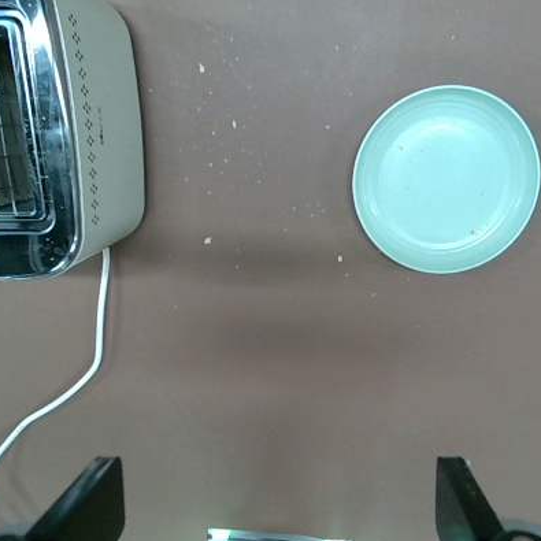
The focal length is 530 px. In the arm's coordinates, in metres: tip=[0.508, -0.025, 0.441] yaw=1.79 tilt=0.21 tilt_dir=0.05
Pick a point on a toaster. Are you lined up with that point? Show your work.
Toaster: at (39, 55)
Where the gripper would land: (319, 208)
Gap right in the image ≈ -0.197 m
Gap up in the image ≈ 0.148 m
Image right, in the arm's axes = (cos(yaw), sin(yaw)) = (cos(1.79), sin(1.79)) = (-0.217, 0.976)
Image up, in the arm's axes = (-sin(yaw), cos(yaw)) = (-0.976, -0.217)
Move = gap right × image right + gap up × image up = -0.197 × (-0.217, 0.976) + 0.148 × (-0.976, -0.217) = (-0.102, -0.224) m
Goal = tip + move = (0.508, -0.025) + (-0.102, -0.224) = (0.406, -0.249) m
Length of the move = √((-0.102)² + (-0.224)²) = 0.246 m
Lined up (within 0.02 m)? 0.246 ≥ 0.02, so no
